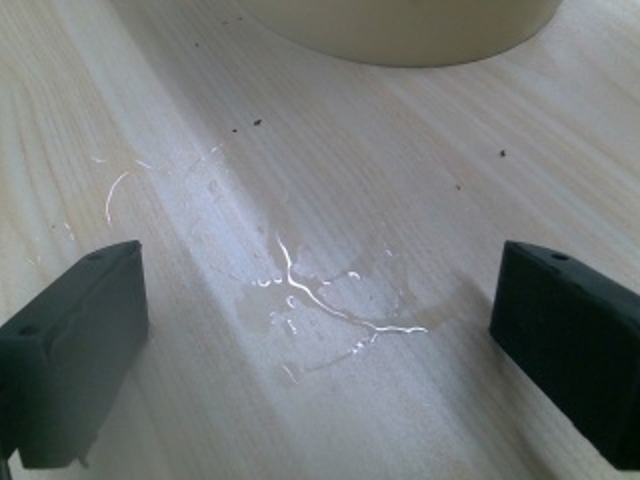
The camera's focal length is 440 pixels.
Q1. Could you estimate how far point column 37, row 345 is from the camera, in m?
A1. 0.050 m.

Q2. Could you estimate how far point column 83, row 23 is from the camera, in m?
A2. 0.150 m.

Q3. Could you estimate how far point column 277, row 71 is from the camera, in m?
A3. 0.143 m.

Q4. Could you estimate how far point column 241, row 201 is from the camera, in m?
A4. 0.118 m.

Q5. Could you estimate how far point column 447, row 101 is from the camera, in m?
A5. 0.142 m.

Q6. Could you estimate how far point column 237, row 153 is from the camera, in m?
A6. 0.126 m.

